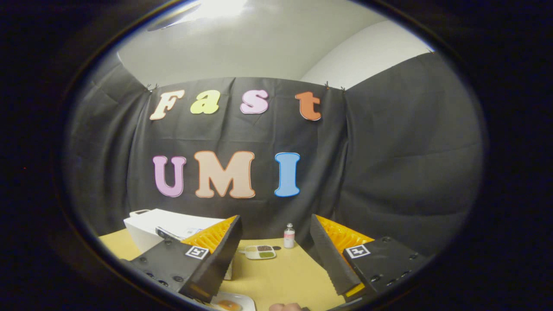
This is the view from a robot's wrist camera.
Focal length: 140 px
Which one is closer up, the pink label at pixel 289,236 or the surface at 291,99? The pink label at pixel 289,236 is closest.
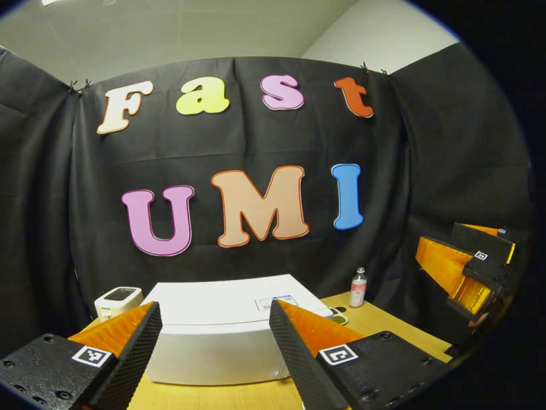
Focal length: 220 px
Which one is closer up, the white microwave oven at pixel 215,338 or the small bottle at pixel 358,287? The white microwave oven is closest.
